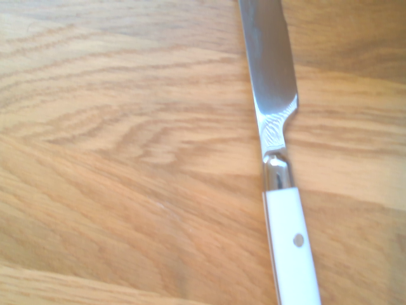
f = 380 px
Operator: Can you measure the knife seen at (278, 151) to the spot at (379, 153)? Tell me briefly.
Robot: ~4.2cm
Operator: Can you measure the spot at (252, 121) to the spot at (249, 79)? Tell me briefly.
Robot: ~1.8cm
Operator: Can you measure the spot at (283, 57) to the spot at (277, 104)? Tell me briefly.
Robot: ~2.0cm
